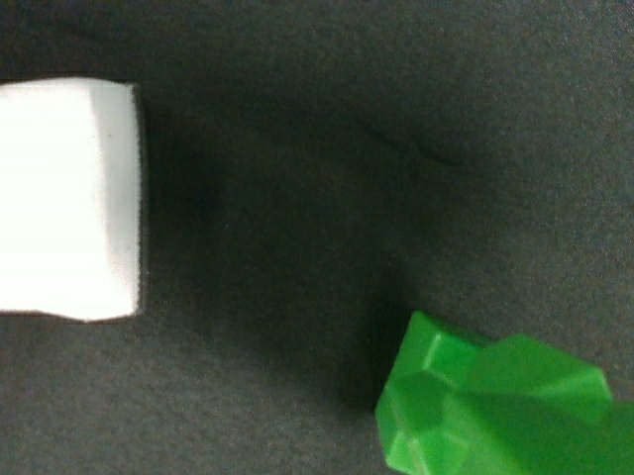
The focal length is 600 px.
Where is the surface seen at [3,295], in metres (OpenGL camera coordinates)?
(-0.075, -0.014, -0.145)

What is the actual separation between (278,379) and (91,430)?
5.4cm

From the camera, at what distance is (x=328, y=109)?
6.57 inches

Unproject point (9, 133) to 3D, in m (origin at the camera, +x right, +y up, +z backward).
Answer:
(-0.070, 0.024, -0.138)

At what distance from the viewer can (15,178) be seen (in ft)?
0.453

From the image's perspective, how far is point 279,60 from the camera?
0.167 m

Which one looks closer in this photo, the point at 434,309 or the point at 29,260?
the point at 29,260

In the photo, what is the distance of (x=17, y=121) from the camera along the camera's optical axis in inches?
5.41

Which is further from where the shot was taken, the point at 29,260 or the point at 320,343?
the point at 320,343

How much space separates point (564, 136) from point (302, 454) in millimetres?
113

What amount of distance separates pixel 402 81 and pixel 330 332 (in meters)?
0.072

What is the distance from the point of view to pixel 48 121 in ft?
0.450

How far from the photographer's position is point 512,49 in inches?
6.52

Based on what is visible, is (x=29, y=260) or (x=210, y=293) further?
(x=210, y=293)

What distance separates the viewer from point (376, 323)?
16.7 cm

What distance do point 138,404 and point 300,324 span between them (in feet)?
0.165

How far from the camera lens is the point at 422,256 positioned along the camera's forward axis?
6.54 inches

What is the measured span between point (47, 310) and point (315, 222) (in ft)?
0.234

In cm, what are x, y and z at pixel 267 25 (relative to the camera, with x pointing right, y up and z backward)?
(-1.4, 5.9, -16.7)

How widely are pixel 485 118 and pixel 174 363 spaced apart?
0.109 m

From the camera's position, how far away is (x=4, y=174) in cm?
13.8
